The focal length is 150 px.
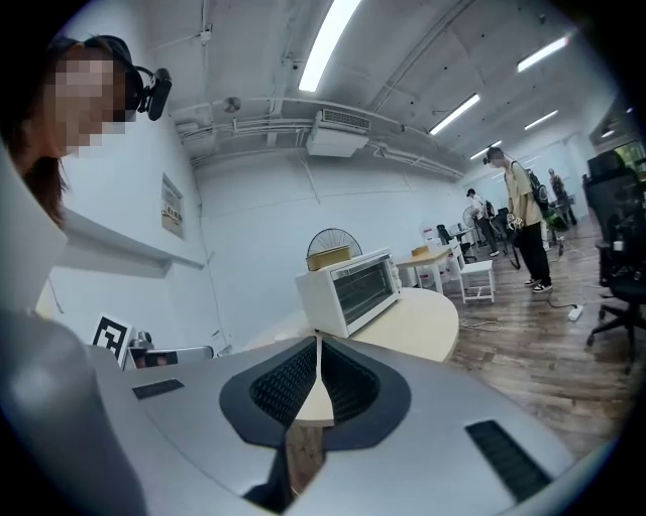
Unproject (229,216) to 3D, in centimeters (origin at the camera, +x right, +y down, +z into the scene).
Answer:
(-124.3, -63.4, 186.9)

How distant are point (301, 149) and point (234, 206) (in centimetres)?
157.2

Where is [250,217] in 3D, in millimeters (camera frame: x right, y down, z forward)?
(-964, -628, 1969)

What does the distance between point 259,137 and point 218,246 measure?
193.8cm

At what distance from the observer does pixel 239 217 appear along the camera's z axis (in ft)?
6.295

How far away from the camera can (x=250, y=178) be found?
202.7 centimetres

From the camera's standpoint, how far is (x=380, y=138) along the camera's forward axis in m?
2.408

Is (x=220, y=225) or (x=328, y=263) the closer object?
(x=328, y=263)

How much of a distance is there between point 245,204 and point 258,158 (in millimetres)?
862

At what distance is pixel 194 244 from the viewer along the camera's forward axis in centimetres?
141.6

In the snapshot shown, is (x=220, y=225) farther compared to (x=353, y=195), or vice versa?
(x=353, y=195)

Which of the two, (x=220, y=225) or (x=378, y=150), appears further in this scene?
(x=378, y=150)

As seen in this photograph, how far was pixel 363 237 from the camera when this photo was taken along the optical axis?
99.49 inches

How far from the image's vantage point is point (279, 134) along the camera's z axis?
2070 millimetres

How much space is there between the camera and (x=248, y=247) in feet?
6.281

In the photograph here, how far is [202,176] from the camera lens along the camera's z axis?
175.5 centimetres

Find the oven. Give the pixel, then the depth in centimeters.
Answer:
(353, 291), 56.3 centimeters

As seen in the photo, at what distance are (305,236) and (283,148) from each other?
5.192ft
